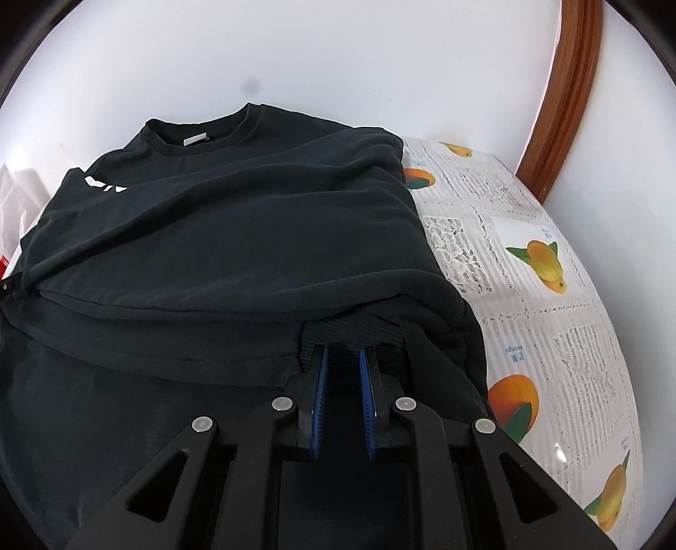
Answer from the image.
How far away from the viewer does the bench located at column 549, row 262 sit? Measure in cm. 20.1 cm
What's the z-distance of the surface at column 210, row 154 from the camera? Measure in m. 0.254 m
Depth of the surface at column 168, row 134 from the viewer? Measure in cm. 26.1 cm
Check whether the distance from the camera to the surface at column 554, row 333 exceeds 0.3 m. no
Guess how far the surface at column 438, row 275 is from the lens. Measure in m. 0.140 m
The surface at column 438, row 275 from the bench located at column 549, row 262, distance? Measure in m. 0.166 m
